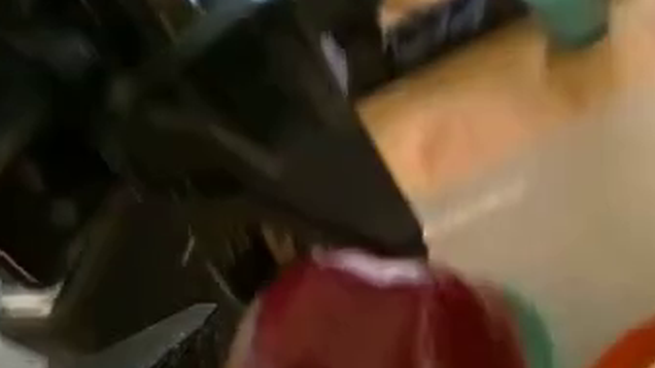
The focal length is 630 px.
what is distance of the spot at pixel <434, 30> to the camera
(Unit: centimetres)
Roughly 69.8 centimetres from the viewpoint.
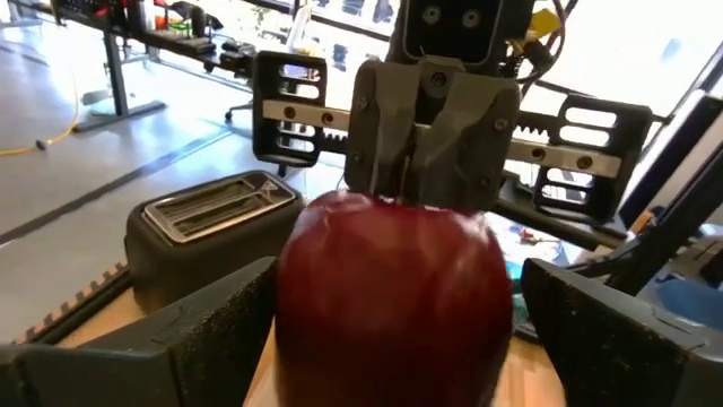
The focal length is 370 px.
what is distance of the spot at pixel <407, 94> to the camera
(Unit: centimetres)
Roughly 15.5 centimetres from the viewpoint.
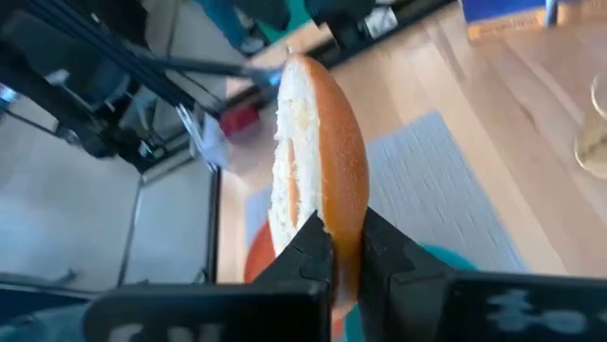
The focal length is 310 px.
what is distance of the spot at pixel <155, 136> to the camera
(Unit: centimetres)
Roughly 83.4 centimetres from the viewpoint.
